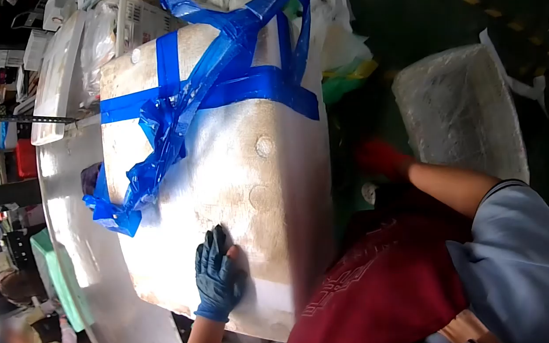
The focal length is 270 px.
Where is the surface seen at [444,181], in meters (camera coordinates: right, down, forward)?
(0.263, 0.021, 0.360)

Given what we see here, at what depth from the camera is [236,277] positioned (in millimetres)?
423

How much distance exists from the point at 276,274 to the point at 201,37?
0.396 metres

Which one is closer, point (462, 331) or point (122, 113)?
point (462, 331)

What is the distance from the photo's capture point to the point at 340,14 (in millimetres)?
1008

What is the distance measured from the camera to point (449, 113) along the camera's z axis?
0.994 metres

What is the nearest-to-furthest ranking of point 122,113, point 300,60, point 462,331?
1. point 462,331
2. point 300,60
3. point 122,113

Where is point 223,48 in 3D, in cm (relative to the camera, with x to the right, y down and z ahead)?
(-7.4, -16.9, 34.3)

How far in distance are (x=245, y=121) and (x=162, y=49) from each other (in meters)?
0.222

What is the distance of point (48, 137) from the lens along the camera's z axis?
0.827 metres

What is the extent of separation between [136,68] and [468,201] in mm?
618

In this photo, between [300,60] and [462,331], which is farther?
[300,60]

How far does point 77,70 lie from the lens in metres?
0.852

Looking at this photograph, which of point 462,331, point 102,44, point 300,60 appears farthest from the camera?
point 102,44

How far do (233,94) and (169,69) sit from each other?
145mm

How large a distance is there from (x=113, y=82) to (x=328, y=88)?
0.783 meters

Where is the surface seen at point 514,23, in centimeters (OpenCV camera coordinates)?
(121.9, -72.9, 79.4)

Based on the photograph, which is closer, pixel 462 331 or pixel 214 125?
pixel 462 331

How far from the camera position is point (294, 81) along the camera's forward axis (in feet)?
1.316

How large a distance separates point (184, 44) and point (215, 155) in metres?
0.195

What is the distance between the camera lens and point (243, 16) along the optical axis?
33.7cm

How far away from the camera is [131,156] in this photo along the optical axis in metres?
0.498

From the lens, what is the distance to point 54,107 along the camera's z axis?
791 millimetres
